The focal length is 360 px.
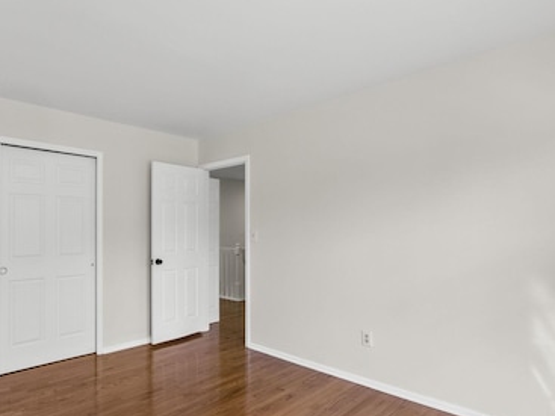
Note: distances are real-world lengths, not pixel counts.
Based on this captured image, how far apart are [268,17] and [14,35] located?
4.95 feet

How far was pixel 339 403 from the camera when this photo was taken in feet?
8.89

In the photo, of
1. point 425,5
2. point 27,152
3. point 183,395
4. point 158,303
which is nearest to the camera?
point 425,5

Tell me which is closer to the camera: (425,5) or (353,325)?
(425,5)

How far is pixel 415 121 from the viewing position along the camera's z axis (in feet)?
9.88

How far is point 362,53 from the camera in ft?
8.72

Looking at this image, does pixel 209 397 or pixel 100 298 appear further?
pixel 100 298

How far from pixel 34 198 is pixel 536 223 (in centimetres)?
387

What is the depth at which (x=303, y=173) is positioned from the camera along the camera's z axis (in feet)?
11.8

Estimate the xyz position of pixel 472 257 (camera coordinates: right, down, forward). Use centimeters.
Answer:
(128, 36, 270)

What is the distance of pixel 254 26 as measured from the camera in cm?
221

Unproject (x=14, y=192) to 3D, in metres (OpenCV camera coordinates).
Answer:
(-2.40, -0.14, 2.98)

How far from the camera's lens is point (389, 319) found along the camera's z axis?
3.00 meters

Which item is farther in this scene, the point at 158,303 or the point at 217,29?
the point at 158,303

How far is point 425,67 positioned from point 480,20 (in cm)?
59

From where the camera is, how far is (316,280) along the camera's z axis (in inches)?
135

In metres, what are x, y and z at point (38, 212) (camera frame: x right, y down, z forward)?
(-2.27, 0.04, 3.13)

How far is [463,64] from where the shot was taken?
2849 millimetres

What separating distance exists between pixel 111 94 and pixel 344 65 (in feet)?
6.17

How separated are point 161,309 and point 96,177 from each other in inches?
63.2

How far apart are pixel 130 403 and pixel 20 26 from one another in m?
2.56

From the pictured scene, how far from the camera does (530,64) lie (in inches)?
103

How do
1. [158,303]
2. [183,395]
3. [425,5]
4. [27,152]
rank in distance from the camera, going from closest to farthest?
[425,5] → [183,395] → [27,152] → [158,303]
